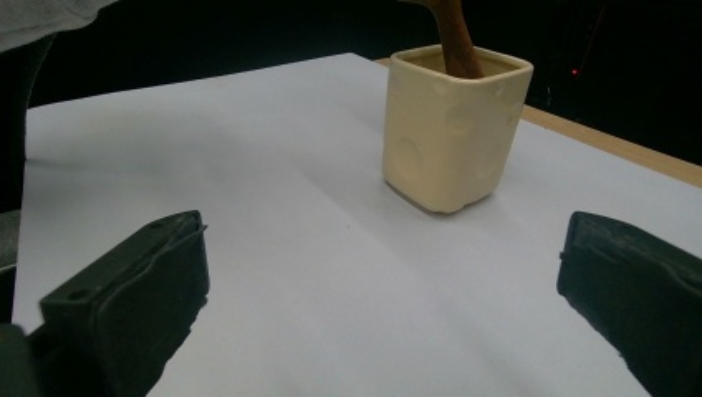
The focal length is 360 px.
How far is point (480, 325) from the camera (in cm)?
20.6
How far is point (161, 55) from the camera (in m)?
0.760
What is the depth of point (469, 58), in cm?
25.5
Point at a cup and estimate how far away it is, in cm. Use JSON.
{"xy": [451, 138], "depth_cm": 24.0}
